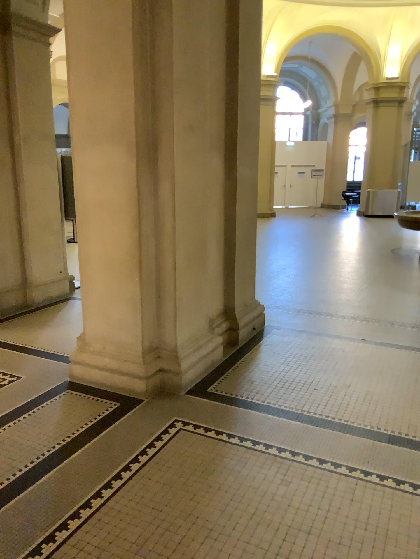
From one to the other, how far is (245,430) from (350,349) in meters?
1.69

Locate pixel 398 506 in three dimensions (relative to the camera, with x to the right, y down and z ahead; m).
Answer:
(0.90, 1.11, 2.21)

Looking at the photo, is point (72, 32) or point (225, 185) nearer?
point (72, 32)

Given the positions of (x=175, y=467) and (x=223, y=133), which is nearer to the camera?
(x=175, y=467)

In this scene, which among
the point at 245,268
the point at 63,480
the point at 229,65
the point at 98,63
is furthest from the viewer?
the point at 245,268

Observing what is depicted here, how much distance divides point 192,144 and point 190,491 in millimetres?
2347

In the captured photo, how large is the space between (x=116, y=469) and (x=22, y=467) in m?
0.50

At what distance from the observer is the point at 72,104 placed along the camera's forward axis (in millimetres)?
3221

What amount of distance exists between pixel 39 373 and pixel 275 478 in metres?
2.12

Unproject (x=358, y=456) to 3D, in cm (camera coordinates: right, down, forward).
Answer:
(83, 102, 259)

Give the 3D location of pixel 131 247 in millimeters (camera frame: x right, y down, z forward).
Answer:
(-546, -187, 3248)

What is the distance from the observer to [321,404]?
10.4 ft

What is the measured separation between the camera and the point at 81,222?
346cm

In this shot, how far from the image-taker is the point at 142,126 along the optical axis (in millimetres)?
3166

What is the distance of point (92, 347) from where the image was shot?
140 inches

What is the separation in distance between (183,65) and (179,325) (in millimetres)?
1844

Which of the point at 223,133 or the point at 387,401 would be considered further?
the point at 223,133

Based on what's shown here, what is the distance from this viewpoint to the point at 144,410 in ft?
10.2

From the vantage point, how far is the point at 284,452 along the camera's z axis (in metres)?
2.62

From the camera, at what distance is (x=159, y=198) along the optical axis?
3.30 metres

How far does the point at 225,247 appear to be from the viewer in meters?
4.32

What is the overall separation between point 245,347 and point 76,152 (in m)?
2.21

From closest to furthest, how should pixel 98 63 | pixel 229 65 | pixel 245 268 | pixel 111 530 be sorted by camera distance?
pixel 111 530 → pixel 98 63 → pixel 229 65 → pixel 245 268
